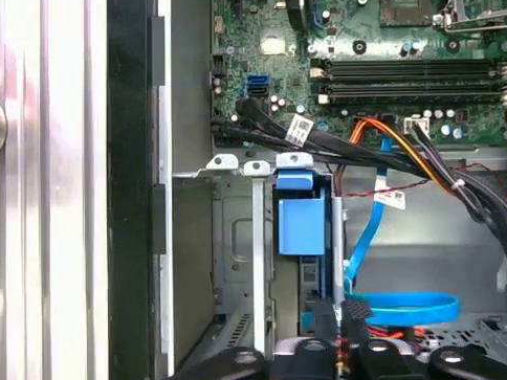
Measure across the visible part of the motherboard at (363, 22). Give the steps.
Physical size ≈ 23.3 cm
Edges: (214, 20), (506, 24)
Size in the image = sqrt((506 - 214)^2 + (24 - 20)^2) = 292 px
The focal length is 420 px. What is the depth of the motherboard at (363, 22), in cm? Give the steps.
Distance = focal length * physical size / size in the image = 420 * 23.3 / 292 = 33.5 cm
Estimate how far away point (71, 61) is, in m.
0.36
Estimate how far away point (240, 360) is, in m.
0.10
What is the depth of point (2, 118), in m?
0.36
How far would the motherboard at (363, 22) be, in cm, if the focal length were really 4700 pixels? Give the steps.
Distance = focal length * physical size / size in the image = 4700 * 23.3 / 292 = 375.0 cm
